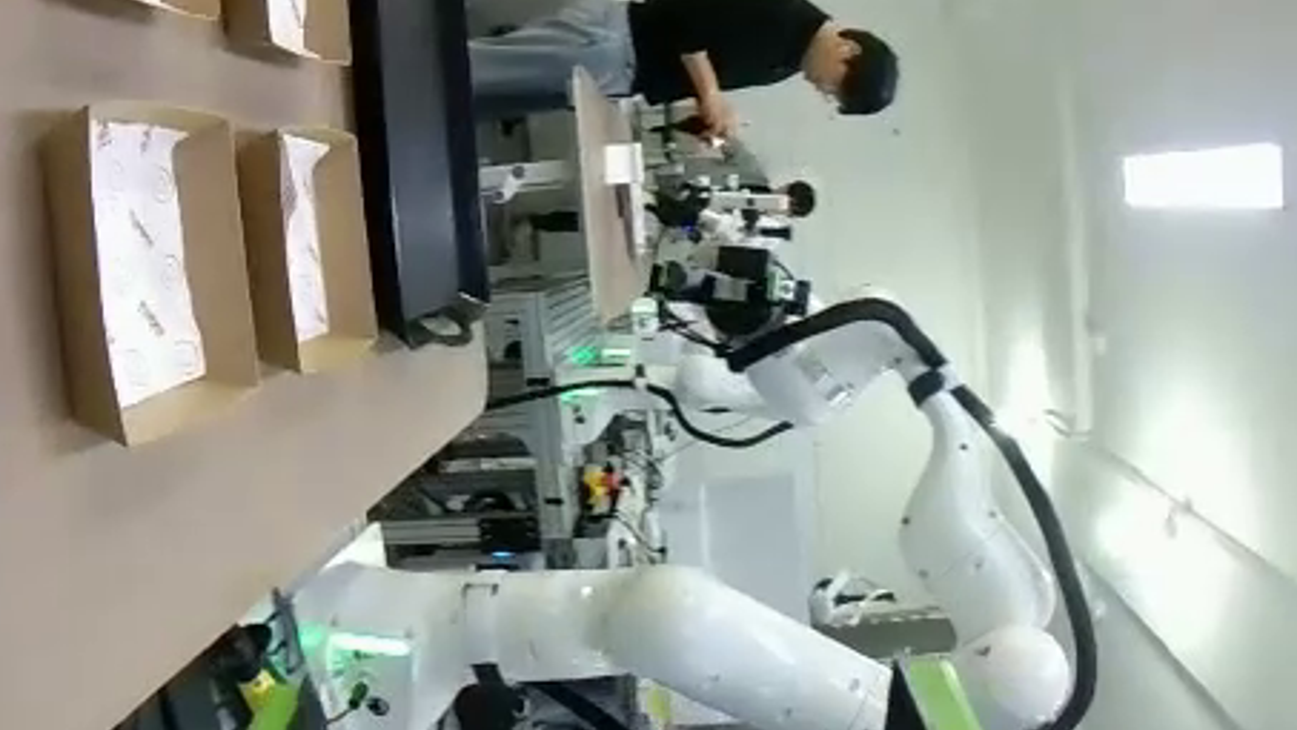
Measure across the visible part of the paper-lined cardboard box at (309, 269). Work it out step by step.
Real size ≈ 15.3 cm
Edge pixels: (295, 130), (320, 369)
Apparent size = √((320 − 295)² + (369 − 130)²) = 240 px
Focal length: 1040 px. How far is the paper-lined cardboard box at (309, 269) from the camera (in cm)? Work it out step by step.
Depth = focal length × real size / apparent size = 1040 × 15.3 / 240 = 66.3 cm
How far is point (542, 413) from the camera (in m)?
2.44
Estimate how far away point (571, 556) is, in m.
2.82
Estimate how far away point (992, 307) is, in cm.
469.8
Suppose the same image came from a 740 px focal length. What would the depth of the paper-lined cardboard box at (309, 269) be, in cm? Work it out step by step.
Depth = focal length × real size / apparent size = 740 × 15.3 / 240 = 47.2 cm
